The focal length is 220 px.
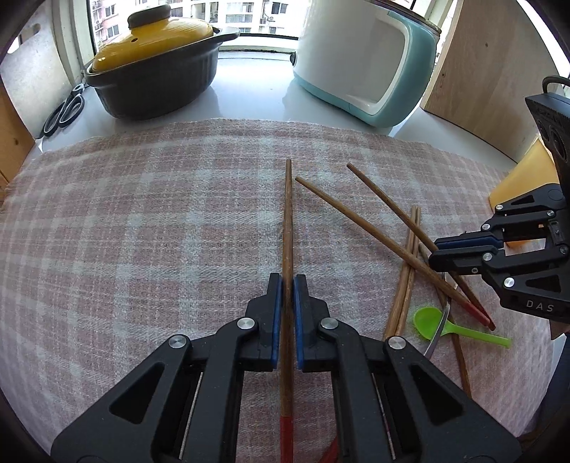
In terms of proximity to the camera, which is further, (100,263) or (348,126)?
(348,126)

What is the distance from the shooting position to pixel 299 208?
15.6cm

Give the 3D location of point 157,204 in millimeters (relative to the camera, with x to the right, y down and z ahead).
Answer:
(-93, -14, 139)

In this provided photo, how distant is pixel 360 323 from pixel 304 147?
0.15 m

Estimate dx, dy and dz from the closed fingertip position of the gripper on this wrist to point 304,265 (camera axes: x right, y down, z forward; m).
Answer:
(0.012, -0.009, 0.006)

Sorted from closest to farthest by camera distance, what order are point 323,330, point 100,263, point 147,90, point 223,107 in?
point 323,330
point 100,263
point 147,90
point 223,107

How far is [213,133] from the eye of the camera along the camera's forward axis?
0.18 meters

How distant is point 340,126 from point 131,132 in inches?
8.73

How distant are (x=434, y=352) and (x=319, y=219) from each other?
0.460ft

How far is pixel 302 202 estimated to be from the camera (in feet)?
0.52

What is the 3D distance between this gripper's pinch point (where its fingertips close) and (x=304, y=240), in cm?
3.1

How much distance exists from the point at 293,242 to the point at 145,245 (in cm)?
10.0

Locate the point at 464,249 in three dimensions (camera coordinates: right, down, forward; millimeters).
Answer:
(122, 17, 113)

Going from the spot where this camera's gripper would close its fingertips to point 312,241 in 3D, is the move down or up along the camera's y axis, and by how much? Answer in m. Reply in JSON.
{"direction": "up", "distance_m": 0.024}

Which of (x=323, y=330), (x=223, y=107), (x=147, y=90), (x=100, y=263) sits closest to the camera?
(x=323, y=330)

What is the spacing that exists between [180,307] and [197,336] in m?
0.02

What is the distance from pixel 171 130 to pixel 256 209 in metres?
0.12

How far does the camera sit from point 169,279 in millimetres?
118

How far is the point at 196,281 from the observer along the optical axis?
121mm

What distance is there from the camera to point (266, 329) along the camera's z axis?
78 millimetres

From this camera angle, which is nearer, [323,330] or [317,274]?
[323,330]

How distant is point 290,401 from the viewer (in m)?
0.09

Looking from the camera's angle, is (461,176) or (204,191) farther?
(461,176)

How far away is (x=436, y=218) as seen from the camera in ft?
0.58

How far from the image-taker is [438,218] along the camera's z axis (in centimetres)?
17.7

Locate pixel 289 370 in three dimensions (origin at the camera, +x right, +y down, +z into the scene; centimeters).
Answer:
(0.2, 7.8, 9.9)

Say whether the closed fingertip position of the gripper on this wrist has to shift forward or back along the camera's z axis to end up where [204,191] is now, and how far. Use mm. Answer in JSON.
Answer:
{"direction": "forward", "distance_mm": 19}
